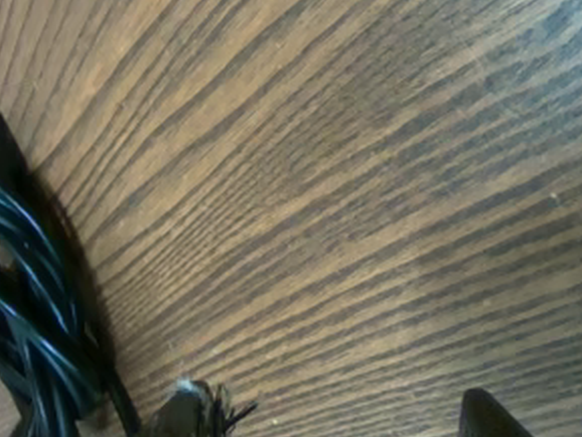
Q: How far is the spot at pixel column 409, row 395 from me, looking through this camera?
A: 0.148m
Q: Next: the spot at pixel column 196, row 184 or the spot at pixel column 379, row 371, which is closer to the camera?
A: The spot at pixel column 379, row 371
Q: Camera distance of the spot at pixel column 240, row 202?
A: 0.167m
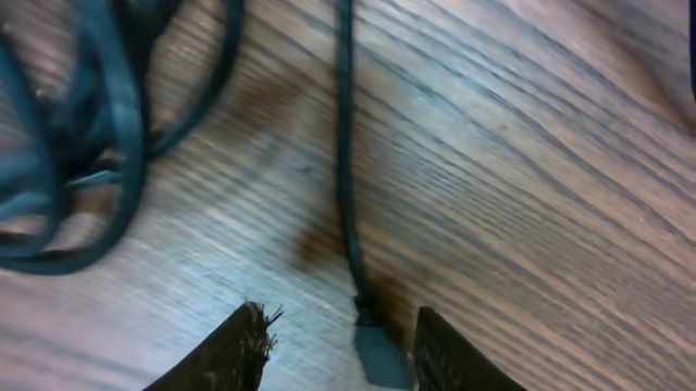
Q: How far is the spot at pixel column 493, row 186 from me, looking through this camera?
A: 0.111m
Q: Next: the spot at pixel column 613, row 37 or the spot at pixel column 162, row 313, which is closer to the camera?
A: The spot at pixel column 613, row 37
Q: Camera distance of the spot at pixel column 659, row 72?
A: 0.103m
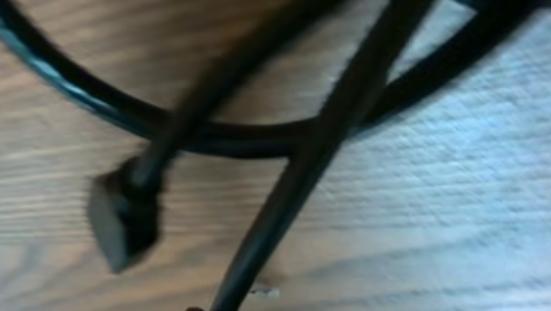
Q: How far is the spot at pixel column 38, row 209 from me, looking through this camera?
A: 0.152m
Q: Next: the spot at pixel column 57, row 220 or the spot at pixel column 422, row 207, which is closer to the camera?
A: The spot at pixel column 422, row 207
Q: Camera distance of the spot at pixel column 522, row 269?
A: 0.122m
